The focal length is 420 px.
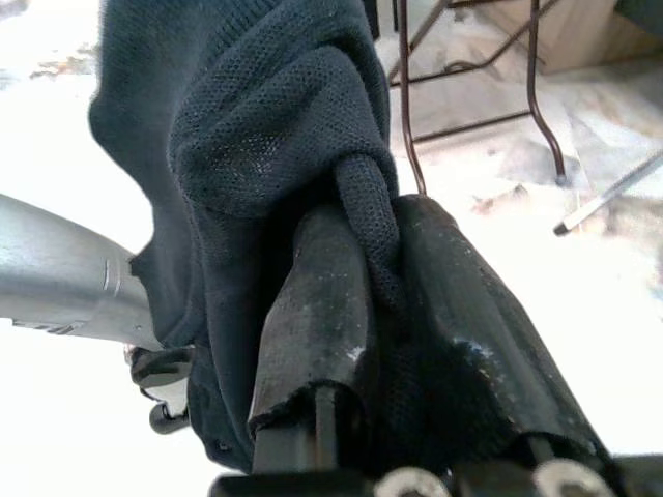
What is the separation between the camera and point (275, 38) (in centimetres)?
7.4

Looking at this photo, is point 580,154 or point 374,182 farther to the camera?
point 580,154

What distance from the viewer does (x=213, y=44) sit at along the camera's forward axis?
76 mm

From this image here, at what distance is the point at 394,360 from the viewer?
0.068 metres

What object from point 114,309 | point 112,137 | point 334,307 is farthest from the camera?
point 114,309

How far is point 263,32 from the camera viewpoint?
0.073 meters

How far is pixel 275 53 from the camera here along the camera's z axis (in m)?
0.074

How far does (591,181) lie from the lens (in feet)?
3.697

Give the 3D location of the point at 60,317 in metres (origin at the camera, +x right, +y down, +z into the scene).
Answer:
(-0.194, 0.054, 0.297)

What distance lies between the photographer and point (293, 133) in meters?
0.076

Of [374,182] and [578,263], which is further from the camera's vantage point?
[578,263]

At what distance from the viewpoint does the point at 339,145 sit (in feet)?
0.250

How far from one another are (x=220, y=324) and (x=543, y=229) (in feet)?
3.525

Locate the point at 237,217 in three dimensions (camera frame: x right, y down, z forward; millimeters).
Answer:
(-19, -5, 82)

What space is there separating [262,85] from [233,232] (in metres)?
0.029

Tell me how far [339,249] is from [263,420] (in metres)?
0.029

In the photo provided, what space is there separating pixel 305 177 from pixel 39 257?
0.266 m

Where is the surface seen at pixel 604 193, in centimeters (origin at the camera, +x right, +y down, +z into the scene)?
(69.5, -12.4, 108.4)

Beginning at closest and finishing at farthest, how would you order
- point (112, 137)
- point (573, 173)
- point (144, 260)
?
point (112, 137)
point (144, 260)
point (573, 173)

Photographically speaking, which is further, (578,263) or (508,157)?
(508,157)

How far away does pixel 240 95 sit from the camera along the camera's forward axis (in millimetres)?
74

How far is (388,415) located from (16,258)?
0.280 metres
